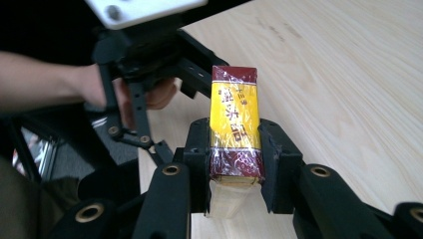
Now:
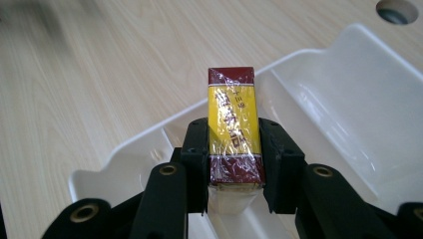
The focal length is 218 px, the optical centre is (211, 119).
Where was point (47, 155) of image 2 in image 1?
out of view
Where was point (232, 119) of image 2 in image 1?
moved
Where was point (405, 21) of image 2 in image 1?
out of view
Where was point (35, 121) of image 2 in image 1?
out of view
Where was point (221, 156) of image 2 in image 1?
moved
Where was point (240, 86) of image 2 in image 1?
moved
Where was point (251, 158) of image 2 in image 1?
moved
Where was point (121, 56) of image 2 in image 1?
hidden
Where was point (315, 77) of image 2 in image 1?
out of view
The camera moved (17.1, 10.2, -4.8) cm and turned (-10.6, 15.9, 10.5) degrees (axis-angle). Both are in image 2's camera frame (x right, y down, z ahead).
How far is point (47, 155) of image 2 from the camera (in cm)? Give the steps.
Match in image 1: out of view, so can't triangulate
Depth by eye: about 24.3 cm
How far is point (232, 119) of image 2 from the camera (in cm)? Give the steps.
Match in image 1: it moved, so can't triangulate
Depth by eye: about 9.2 cm
